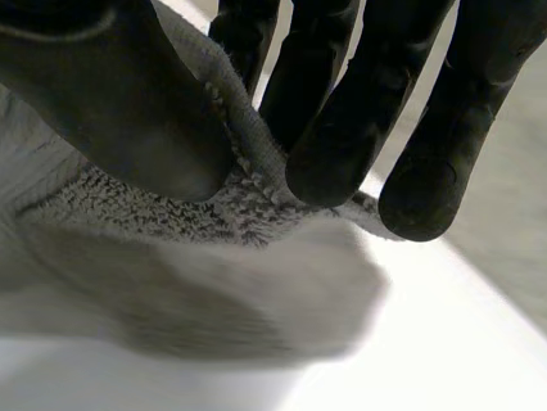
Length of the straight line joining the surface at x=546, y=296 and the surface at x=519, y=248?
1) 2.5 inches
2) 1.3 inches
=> 1
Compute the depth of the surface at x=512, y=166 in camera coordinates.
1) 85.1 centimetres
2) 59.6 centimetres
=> 2
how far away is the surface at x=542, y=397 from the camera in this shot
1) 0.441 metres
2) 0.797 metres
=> 1
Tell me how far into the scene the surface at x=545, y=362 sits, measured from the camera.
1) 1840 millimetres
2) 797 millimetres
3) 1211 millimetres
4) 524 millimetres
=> 4
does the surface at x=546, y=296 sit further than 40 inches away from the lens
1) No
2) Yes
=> 1
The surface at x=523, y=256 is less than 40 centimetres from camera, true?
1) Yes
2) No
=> 2
